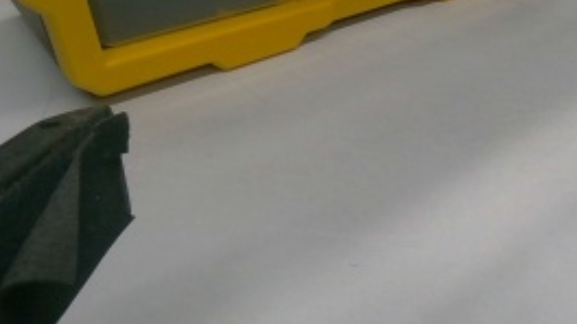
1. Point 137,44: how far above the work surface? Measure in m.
0.027
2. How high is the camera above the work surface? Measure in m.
0.141
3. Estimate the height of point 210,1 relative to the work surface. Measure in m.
0.039
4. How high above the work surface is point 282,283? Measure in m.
0.000
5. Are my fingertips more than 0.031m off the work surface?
yes
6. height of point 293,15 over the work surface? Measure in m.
0.023
